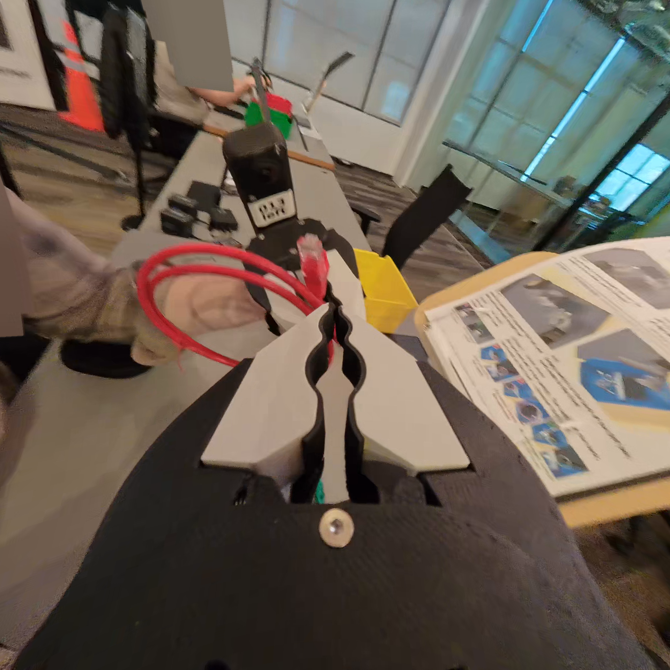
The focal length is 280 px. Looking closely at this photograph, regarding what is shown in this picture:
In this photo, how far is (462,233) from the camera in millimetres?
4087

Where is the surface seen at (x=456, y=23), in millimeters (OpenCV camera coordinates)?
(1667, -4262, 3843)

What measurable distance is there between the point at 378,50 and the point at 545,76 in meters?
2.68

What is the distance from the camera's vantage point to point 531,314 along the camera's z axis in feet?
1.27

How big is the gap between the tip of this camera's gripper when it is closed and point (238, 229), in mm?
895

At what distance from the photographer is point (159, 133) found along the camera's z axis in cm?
190.5

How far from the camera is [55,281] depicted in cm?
32.0

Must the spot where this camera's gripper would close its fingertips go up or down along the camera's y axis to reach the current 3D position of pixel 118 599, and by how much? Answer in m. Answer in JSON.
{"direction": "down", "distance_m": 0.054}

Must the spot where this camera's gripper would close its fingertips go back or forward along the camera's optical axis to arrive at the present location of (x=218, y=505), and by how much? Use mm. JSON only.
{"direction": "back", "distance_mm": 96}

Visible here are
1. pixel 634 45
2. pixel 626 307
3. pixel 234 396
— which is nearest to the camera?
pixel 234 396

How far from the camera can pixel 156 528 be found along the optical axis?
0.05 metres

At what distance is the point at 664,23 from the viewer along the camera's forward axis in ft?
10.89

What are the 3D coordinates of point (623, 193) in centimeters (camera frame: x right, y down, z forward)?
(447.4, -220.3, 436.5)

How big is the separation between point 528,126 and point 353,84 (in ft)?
10.19

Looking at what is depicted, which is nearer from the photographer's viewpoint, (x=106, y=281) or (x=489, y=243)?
(x=106, y=281)

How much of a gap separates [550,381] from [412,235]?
1.09 m

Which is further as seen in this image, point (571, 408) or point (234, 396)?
point (571, 408)

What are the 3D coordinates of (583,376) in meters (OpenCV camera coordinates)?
(0.283, 0.047, 0.320)

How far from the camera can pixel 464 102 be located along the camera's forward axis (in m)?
4.40

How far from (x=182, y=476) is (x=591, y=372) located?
41.4 centimetres

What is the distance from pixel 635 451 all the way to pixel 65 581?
0.55m

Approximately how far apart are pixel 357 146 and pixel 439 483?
5.62 meters

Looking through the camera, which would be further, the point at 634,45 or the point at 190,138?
the point at 634,45

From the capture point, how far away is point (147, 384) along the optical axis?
41.6 cm

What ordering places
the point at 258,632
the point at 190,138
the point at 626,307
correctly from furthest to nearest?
1. the point at 190,138
2. the point at 626,307
3. the point at 258,632

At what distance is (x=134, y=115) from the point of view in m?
1.66

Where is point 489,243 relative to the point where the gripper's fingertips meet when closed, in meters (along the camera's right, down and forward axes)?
(2.177, -1.285, 3.821)
